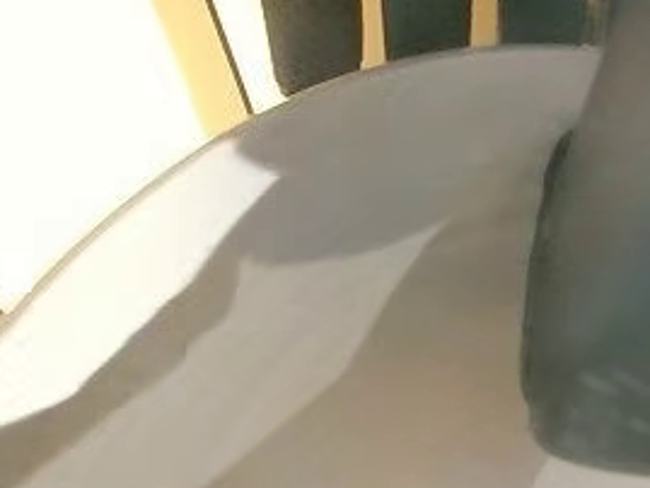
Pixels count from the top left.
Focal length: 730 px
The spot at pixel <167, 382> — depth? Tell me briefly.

10.1 centimetres.

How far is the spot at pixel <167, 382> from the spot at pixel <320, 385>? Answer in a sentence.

I'd say 1.9 centimetres.

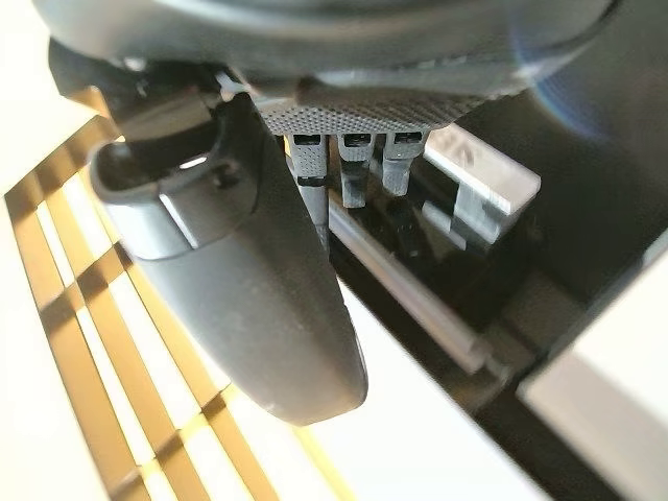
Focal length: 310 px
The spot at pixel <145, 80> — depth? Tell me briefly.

4.8 centimetres.

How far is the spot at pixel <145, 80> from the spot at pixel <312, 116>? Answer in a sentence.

I'd say 4.0 centimetres.

